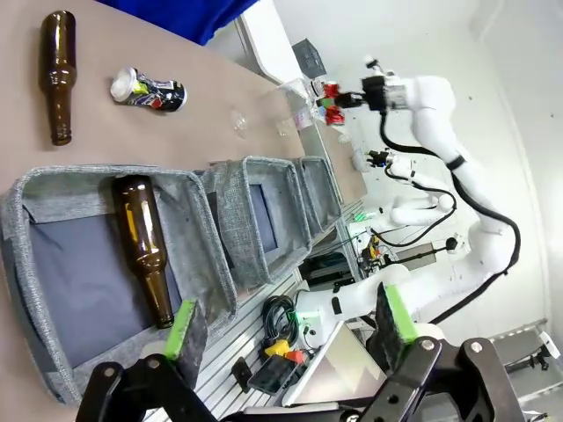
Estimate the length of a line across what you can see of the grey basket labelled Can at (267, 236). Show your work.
True span ≈ 22.4 cm
Edge pixels: (243, 159), (282, 280)
Span in pixels = √((282 − 243)² + (280 − 159)²) = 127 px
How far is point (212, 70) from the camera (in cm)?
73.4
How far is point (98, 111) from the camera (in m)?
0.391
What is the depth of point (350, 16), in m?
2.470
